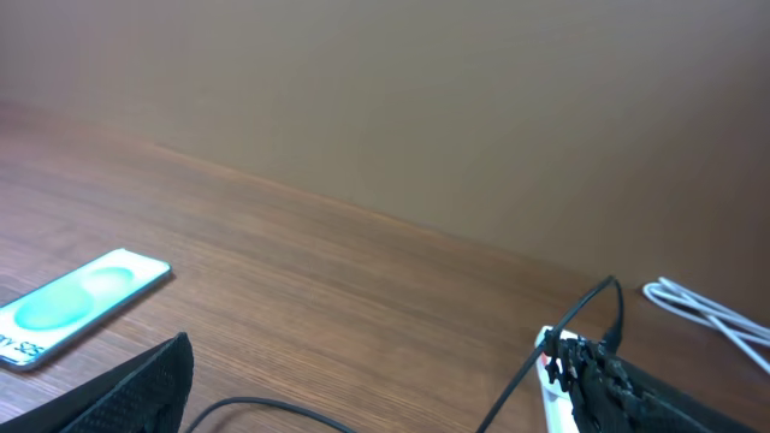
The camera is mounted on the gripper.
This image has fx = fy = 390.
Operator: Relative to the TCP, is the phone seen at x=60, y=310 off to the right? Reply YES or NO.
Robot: NO
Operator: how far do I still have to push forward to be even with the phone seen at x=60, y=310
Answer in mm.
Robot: 178
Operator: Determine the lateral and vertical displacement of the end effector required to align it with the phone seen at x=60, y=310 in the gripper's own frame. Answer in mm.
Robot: left 260, then down 129
